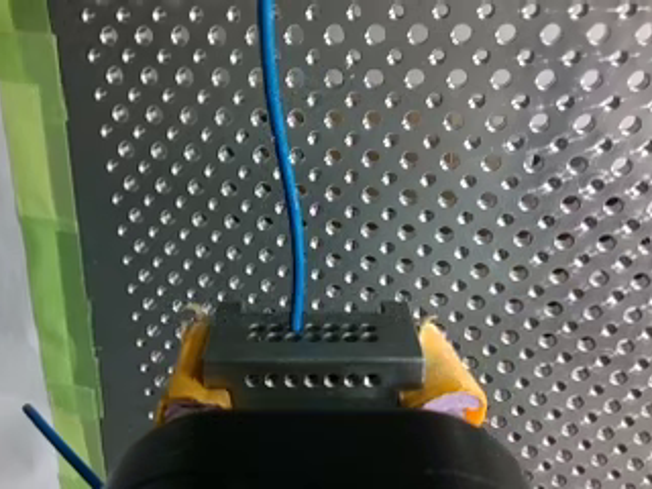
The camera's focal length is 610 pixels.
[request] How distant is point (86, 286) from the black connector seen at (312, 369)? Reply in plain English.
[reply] The vector from the black connector seen at (312, 369) to point (86, 286) has a length of 0.317 m.
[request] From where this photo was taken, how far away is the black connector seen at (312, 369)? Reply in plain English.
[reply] Looking through the camera, the black connector seen at (312, 369) is about 0.113 m away.
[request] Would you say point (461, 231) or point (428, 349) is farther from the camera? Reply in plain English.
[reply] Of point (461, 231) and point (428, 349), the camera is farther from point (461, 231).
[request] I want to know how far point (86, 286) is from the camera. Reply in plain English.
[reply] The depth of point (86, 286) is 0.391 m.
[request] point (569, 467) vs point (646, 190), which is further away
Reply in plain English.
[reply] Comparing how far point (569, 467) and point (646, 190) are from the camera, the farther is point (569, 467).
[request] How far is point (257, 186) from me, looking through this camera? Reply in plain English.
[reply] The estimated depth of point (257, 186) from the camera is 0.344 m.
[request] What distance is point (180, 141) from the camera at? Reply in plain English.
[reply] Point (180, 141) appears at a camera distance of 0.340 m.
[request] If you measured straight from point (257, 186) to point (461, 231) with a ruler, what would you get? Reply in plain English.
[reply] The distance from point (257, 186) to point (461, 231) is 0.114 m.
